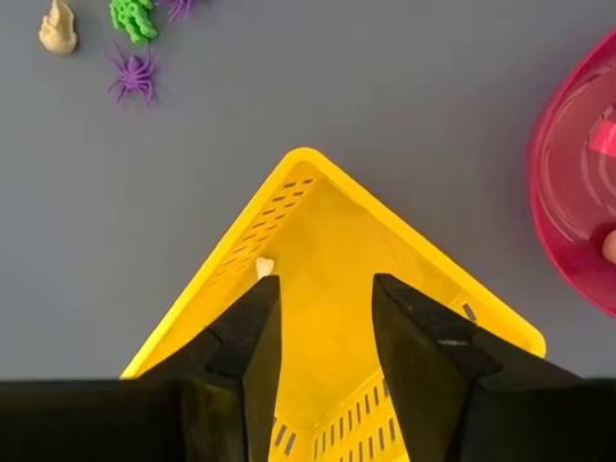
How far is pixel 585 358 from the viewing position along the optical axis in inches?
7.83

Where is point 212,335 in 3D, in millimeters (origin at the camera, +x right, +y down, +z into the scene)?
(-16, 18, 71)

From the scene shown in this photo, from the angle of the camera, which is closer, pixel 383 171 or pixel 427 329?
pixel 427 329

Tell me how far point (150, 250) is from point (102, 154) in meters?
0.058

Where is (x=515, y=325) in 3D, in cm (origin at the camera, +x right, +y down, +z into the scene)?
(6.9, 3.2, 14.4)

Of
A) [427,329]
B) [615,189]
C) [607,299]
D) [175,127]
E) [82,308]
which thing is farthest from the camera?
[82,308]

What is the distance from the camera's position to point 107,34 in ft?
0.665

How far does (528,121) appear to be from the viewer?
178mm

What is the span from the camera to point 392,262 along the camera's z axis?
20.4 centimetres

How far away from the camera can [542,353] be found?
0.143m

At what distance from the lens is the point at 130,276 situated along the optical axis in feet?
0.779

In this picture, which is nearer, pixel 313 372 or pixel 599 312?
pixel 599 312

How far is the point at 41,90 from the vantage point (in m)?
0.218

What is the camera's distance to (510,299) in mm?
199

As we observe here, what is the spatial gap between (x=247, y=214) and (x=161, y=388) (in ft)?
0.388

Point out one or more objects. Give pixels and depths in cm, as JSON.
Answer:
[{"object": "yellow tray", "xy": [313, 244], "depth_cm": 20.9}]

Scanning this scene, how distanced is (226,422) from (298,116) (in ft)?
0.543
